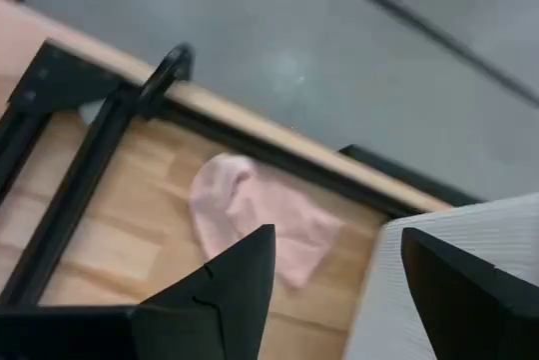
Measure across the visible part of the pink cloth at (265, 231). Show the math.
Real size ≈ 15.1 cm
Edges: (193, 181), (315, 266)
Size in the image = √((315 - 193)² + (266 - 181)²) = 149 px
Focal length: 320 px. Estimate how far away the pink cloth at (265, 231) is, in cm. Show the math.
Depth = focal length · real size / size in the image = 320 · 15.1 / 149 = 32.4 cm
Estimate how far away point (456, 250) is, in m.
0.086
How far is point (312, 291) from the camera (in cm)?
33.7
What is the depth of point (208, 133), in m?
0.315
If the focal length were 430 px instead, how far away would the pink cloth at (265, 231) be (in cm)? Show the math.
Depth = focal length · real size / size in the image = 430 · 15.1 / 149 = 43.6 cm
